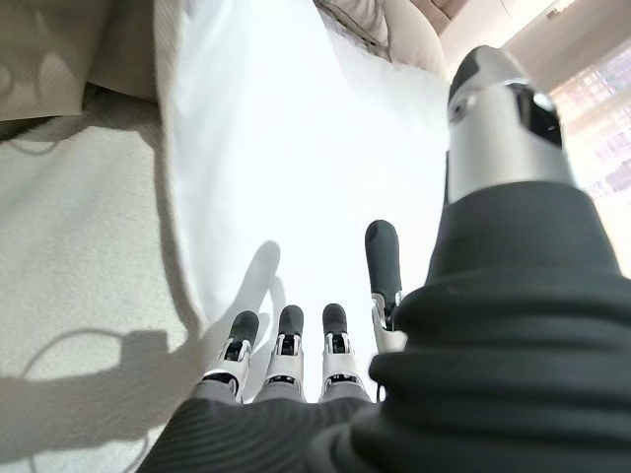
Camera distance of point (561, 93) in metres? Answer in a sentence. The camera is 1.96 metres from point (561, 93).
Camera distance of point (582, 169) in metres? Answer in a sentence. The camera is 1.98 metres from point (582, 169).
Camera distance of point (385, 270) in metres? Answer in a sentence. The camera is 0.15 metres from point (385, 270).
